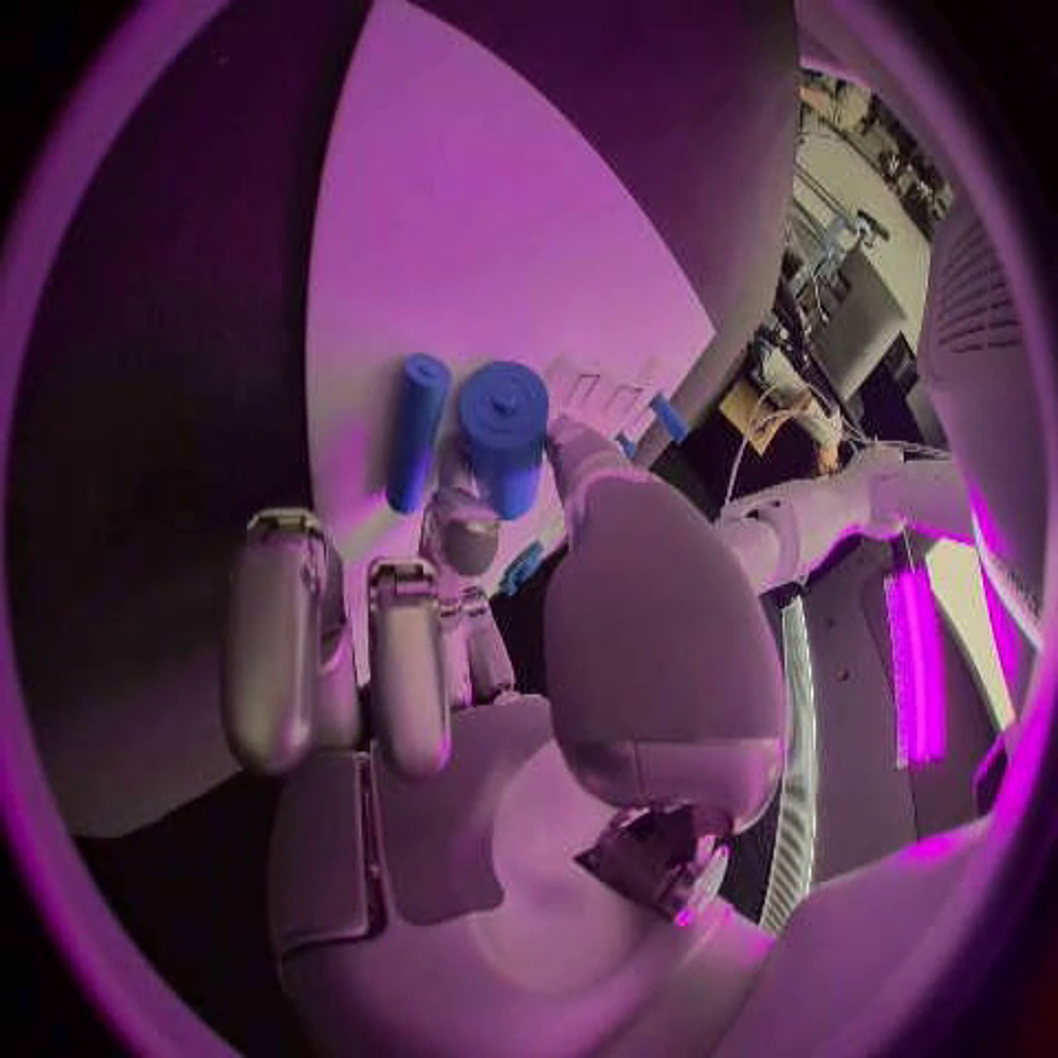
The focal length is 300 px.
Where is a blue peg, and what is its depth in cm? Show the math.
Position in the image: (417, 430)
Edges: (408, 511), (427, 356)
Size in the image = √((427 - 408)² + (511 - 356)²) = 156 px
True size ≈ 4.7 cm
Distance = focal length · true size / size in the image = 300 · 4.7 / 156 = 9.0 cm
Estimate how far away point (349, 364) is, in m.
0.07
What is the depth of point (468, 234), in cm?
6.6
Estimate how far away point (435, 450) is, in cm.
12.4
